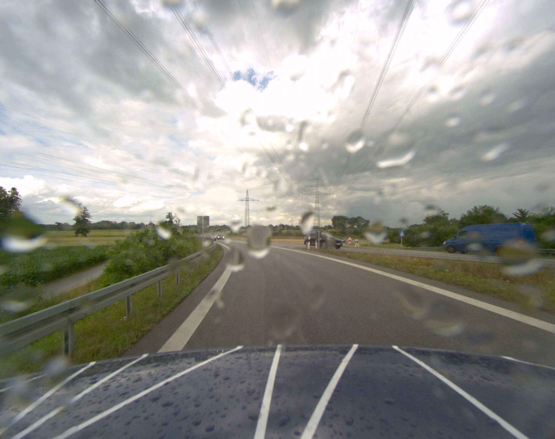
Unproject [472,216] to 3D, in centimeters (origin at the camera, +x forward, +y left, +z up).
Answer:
(7014, -6167, 85)

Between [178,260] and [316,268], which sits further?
[178,260]

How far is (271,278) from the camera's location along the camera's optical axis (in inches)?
300

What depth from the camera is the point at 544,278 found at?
7.12 metres

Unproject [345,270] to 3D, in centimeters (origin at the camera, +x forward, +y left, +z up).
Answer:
(855, -261, -196)

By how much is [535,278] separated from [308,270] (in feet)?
24.5

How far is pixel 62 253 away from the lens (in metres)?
36.7

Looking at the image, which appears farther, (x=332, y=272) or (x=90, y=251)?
(x=90, y=251)

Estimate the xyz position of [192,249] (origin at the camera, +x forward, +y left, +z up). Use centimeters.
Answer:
(2335, 895, -318)

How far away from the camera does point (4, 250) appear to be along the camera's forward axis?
45.8 m

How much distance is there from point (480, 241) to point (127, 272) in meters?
24.8

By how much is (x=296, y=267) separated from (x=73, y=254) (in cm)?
4452

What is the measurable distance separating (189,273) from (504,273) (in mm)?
11579

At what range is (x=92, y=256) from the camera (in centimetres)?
3421

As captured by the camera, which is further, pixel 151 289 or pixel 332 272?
pixel 332 272

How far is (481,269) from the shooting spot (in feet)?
28.6

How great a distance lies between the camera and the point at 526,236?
626 inches

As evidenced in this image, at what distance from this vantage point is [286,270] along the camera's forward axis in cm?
906

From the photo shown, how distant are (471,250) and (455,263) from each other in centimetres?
1275

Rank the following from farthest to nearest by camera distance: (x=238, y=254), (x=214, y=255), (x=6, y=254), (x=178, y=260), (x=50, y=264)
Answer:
(x=6, y=254) > (x=50, y=264) > (x=238, y=254) > (x=214, y=255) > (x=178, y=260)

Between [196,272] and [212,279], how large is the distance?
1664mm

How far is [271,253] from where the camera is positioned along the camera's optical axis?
51.9 feet

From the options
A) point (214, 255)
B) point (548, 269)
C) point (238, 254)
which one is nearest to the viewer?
point (548, 269)
